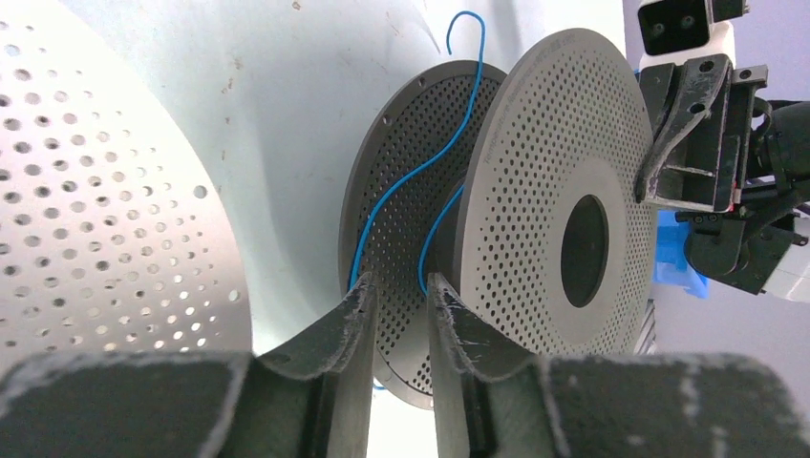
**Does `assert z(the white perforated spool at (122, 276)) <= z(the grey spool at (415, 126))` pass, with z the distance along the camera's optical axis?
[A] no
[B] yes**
B

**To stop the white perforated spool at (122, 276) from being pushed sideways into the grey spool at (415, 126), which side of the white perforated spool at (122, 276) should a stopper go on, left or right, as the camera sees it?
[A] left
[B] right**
B

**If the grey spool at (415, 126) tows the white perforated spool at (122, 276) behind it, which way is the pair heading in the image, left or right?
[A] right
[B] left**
A

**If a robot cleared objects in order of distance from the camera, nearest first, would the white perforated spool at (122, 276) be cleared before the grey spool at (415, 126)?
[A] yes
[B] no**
A

